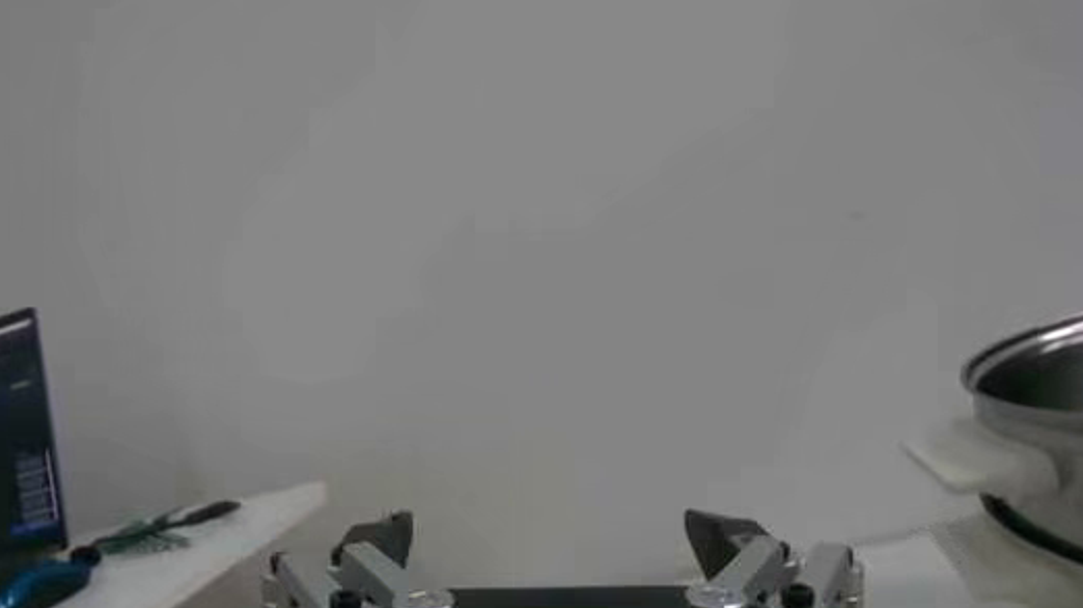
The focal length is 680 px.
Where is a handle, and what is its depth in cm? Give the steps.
Location: (976, 461)
Endpoints: (921, 438), (1048, 493)
Size in pixels = sqrt((1048 - 921)**2 + (493 - 438)**2) = 138 px
True size ~ 7.1 cm
Depth = focal length * true size / size in pixels = 680 * 7.1 / 138 = 35.0 cm
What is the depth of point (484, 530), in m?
0.77
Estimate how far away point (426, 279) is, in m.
0.74
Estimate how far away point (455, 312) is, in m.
0.74
